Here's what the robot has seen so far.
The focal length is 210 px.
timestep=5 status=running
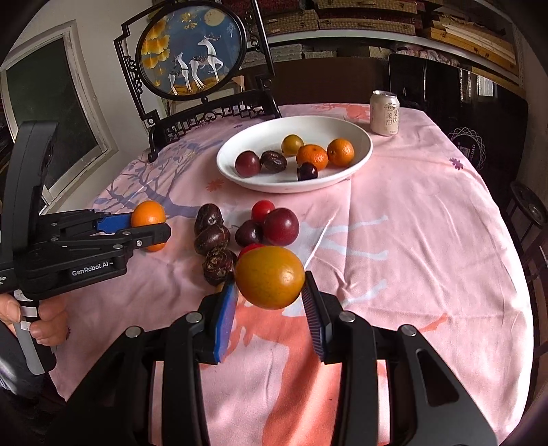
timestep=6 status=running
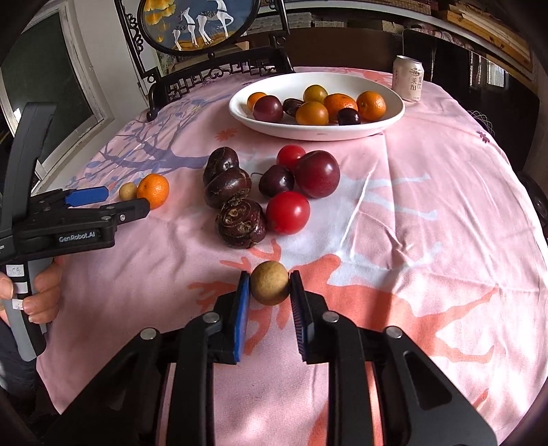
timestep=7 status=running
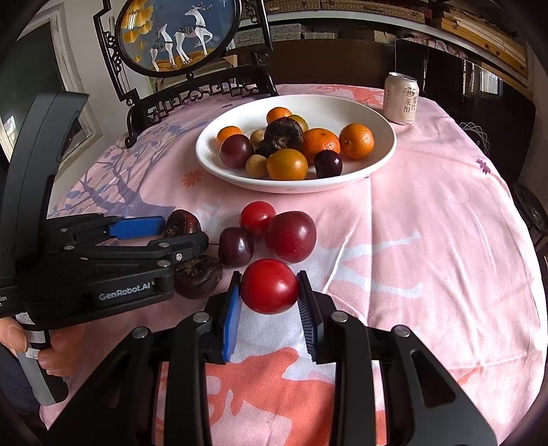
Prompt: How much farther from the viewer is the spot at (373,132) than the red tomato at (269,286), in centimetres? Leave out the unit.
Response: 14.3

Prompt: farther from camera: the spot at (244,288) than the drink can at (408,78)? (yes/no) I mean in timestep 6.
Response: No.

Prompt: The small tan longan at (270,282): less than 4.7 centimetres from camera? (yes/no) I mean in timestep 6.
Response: No.

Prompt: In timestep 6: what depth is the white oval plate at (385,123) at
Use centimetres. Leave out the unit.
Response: 18.3

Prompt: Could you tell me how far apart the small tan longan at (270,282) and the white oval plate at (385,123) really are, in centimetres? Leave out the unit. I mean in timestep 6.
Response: 19.9

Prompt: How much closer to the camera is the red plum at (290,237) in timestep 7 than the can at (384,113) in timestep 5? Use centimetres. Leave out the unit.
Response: 19.6

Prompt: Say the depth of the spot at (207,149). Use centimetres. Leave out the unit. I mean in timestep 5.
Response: 43.3

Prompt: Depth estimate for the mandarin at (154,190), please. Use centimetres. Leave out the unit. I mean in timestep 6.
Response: 19.1

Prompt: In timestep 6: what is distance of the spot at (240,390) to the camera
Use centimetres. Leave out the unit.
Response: 9.5

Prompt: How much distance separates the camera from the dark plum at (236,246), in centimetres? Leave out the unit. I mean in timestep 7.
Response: 15.1

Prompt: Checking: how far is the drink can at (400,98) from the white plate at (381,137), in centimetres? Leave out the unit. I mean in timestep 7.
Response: 13.5

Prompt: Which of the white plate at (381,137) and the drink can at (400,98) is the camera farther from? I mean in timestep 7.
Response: drink can

